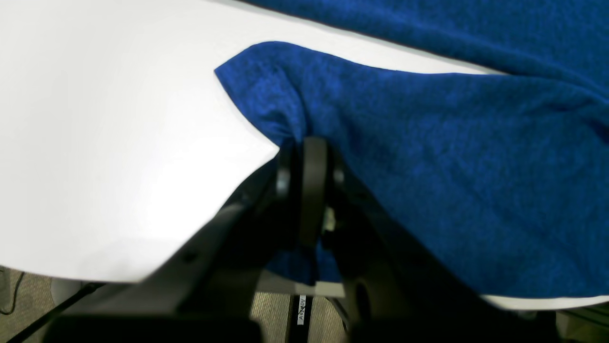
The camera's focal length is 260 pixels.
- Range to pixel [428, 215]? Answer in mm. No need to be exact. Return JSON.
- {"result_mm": 141}
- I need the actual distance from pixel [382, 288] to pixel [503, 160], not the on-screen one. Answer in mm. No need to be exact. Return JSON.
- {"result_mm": 128}
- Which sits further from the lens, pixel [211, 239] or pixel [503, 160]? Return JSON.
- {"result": "pixel [503, 160]"}
